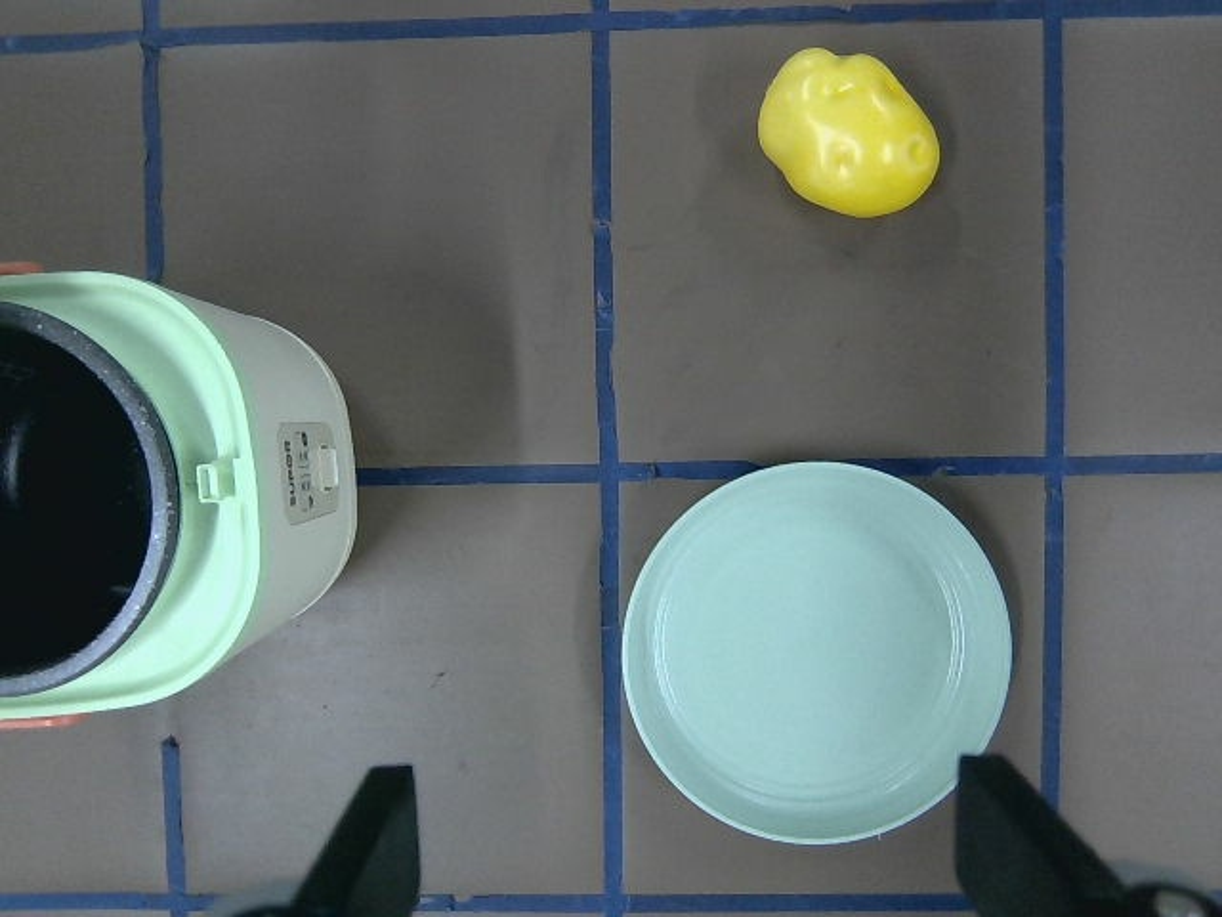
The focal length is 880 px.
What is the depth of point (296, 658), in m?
0.486
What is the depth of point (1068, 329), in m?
0.464
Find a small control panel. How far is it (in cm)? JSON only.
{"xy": [308, 476], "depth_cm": 37.7}
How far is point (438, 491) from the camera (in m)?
0.479
